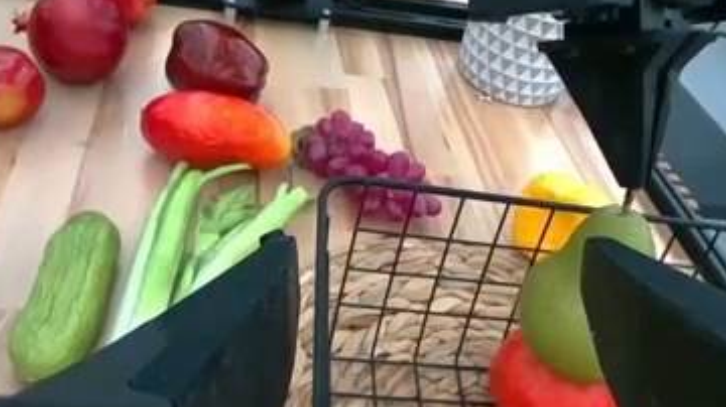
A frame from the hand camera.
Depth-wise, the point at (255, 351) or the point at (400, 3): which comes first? the point at (255, 351)
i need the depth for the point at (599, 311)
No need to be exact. 4 inches
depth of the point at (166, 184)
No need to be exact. 20 inches
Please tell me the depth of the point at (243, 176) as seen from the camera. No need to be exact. 21 inches
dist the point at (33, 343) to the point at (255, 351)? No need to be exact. 13 inches
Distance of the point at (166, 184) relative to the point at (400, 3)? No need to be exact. 17 inches
